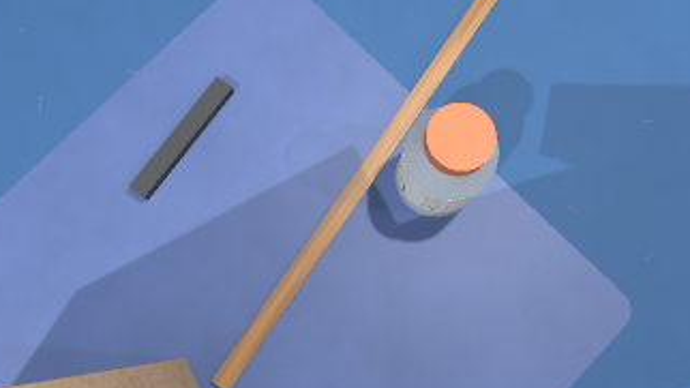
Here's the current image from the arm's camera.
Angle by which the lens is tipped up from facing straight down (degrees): 10°
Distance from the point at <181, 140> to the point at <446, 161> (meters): 0.16 m
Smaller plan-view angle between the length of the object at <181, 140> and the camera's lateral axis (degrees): 54°
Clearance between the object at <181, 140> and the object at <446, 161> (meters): 0.10 m
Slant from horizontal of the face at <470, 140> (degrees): 0°
